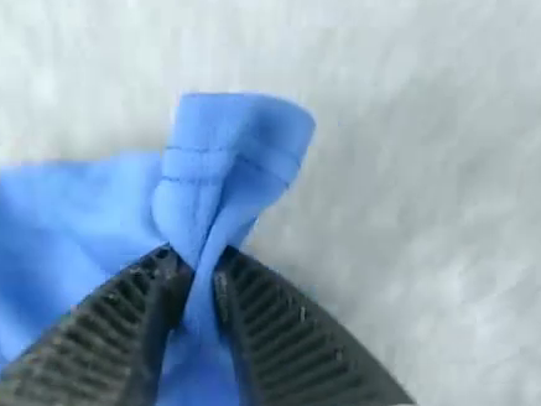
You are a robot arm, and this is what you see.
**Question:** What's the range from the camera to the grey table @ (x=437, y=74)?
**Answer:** roughly 25.9 cm

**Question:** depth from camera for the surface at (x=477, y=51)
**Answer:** roughly 25.6 cm

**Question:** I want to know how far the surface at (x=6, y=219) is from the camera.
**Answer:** roughly 19.7 cm

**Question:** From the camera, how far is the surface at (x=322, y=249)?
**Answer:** roughly 25.8 cm

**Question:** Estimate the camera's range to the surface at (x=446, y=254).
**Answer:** roughly 25.7 cm

